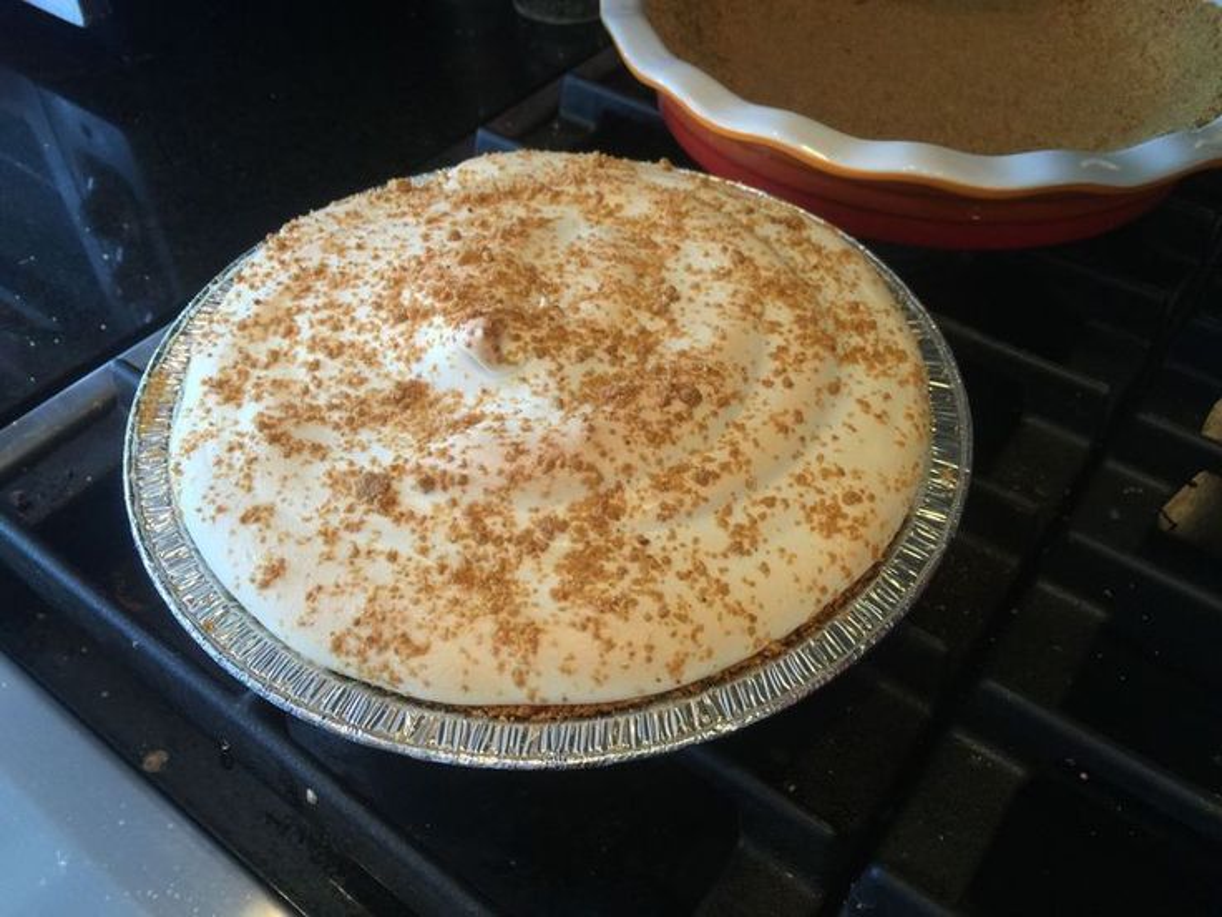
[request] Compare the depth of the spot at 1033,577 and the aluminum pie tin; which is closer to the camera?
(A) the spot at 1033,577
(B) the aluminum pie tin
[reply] B
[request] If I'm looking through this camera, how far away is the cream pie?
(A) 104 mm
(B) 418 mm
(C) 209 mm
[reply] B
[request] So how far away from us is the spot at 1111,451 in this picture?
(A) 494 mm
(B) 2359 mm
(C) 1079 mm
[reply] A
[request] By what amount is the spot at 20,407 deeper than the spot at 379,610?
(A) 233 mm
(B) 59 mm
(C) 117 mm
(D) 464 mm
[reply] C
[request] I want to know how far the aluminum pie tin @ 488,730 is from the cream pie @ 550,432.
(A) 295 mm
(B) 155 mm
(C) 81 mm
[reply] C
